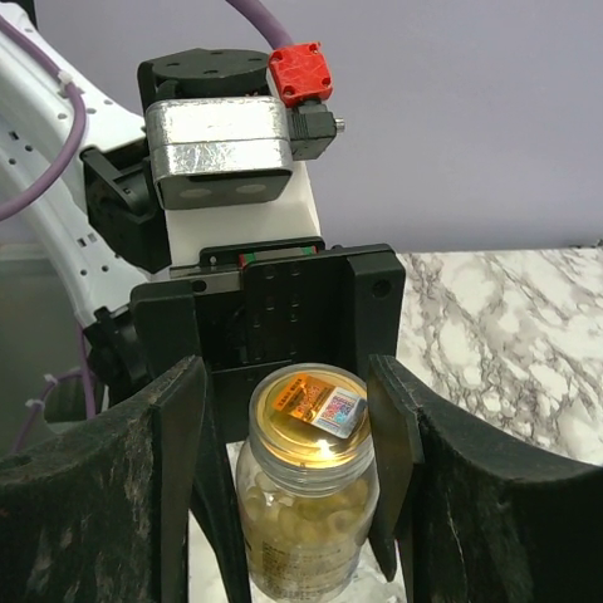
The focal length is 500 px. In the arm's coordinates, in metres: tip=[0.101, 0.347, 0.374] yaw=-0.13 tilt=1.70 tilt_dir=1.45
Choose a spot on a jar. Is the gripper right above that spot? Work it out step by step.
Jar: pixel (308, 486)
Going straight down, the gripper lands at: (283, 383)
Gap right in the image ~ 0.009 m
Gap up in the image ~ -0.028 m
Image right, in the arm's axes = (cos(yaw), sin(yaw)) = (cos(-0.13), sin(-0.13)) = (0.992, -0.130)
Image up, in the arm's axes = (-sin(yaw), cos(yaw)) = (0.130, 0.992)
Move = gap right * image right + gap up * image up = 0.009 * (0.992, -0.130) + (-0.028) * (0.130, 0.992) = (0.005, -0.029) m
Target = tip + move = (0.101, 0.347) + (0.005, -0.029) = (0.106, 0.318) m
Distance to move = sqrt(0.005**2 + (-0.029)**2) = 0.029 m
Lined up (within 0.02 m)? 0.029 >= 0.02, so no
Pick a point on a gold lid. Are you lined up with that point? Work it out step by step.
Gold lid: pixel (297, 442)
Going straight down, the gripper lands at: (283, 383)
Gap right in the image ~ 0.005 m
Gap up in the image ~ -0.021 m
Image right, in the arm's axes = (cos(yaw), sin(yaw)) = (cos(-0.13), sin(-0.13)) = (0.992, -0.130)
Image up, in the arm's axes = (-sin(yaw), cos(yaw)) = (0.130, 0.992)
Move = gap right * image right + gap up * image up = 0.005 * (0.992, -0.130) + (-0.021) * (0.130, 0.992) = (0.002, -0.021) m
Target = tip + move = (0.101, 0.347) + (0.002, -0.021) = (0.103, 0.326) m
Distance to move = sqrt(0.002**2 + (-0.021)**2) = 0.021 m
Lined up (within 0.02 m)? 0.021 >= 0.02, so no
